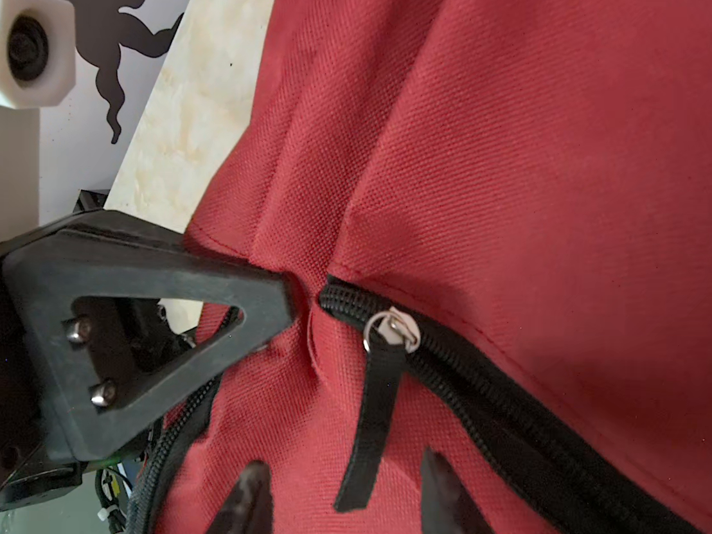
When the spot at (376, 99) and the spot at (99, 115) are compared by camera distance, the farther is the spot at (99, 115).
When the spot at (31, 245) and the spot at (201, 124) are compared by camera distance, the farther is the spot at (201, 124).
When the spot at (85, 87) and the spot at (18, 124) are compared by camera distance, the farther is the spot at (85, 87).
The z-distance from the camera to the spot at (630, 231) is 10.9 centimetres.
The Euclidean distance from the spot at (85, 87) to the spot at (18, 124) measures 43.0 centimetres.
